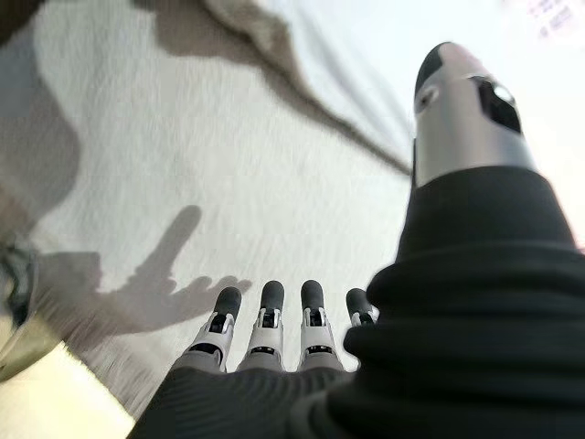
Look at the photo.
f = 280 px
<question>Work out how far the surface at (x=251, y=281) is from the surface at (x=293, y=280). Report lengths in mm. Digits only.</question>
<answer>35</answer>
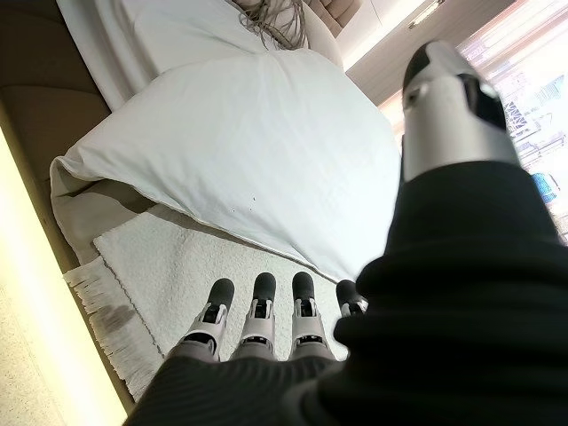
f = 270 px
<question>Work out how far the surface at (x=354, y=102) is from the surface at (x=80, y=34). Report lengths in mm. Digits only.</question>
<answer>661</answer>
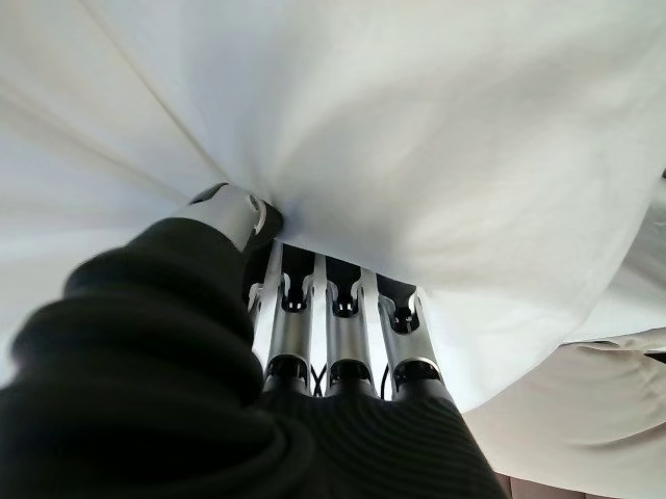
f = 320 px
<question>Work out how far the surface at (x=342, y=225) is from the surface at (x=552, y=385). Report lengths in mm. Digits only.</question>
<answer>440</answer>
